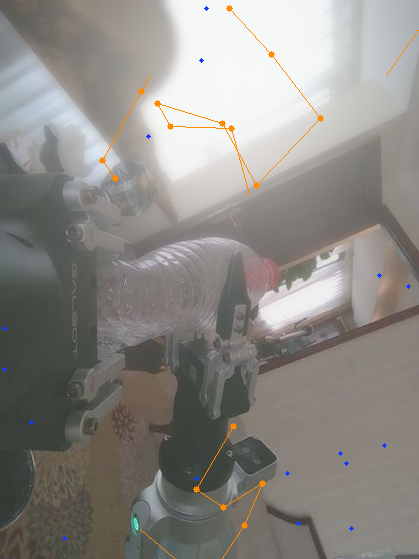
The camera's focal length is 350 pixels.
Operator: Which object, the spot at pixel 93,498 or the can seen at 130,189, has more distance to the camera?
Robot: The farther one is the spot at pixel 93,498.
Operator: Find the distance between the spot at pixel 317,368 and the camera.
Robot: 2.41 meters, roughly.
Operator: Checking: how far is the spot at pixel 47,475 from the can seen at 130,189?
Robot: Looks like 1.20 meters.
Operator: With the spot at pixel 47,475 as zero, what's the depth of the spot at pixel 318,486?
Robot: by 0.85 meters
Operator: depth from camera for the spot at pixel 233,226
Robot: About 2.49 meters from the camera.
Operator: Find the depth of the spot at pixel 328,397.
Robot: Maybe 2.31 meters.
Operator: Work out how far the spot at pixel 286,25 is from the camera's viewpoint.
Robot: 2.42 meters.
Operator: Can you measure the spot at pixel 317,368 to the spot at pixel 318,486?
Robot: I'd say 0.72 meters.
